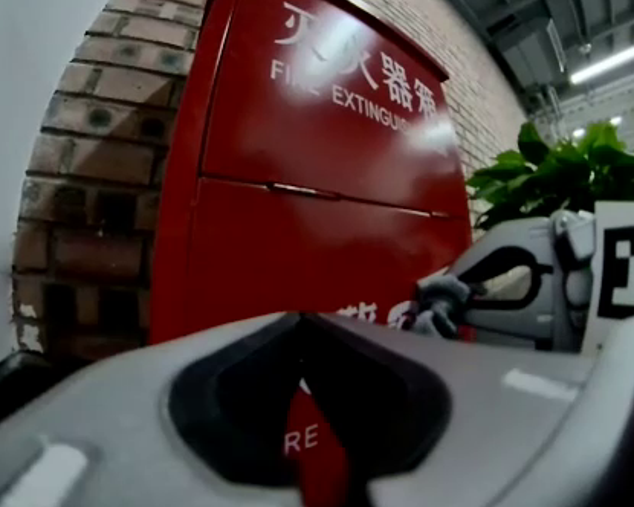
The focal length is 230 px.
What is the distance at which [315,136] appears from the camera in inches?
5.60

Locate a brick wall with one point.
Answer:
[106,141]

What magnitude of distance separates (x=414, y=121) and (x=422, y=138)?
0.020 m

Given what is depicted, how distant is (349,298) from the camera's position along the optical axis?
6.29 inches

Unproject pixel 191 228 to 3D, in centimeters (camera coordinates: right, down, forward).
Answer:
(-6.1, -1.1, 10.3)

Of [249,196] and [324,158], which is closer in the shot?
[249,196]

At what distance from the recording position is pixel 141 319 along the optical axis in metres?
0.247

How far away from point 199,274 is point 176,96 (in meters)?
0.308

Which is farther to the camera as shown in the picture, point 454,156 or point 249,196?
point 454,156

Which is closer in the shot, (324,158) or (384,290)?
(324,158)

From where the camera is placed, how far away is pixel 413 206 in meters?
0.204

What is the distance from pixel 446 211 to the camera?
9.57 inches

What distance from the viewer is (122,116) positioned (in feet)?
0.684

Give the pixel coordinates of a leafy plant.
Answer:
(572,180)

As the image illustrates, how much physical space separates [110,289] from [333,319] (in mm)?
279

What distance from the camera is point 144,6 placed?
0.181 meters

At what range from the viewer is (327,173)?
0.149m

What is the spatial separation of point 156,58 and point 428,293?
0.465m

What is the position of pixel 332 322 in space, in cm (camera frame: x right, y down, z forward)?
(0.7, 3.2, 10.7)
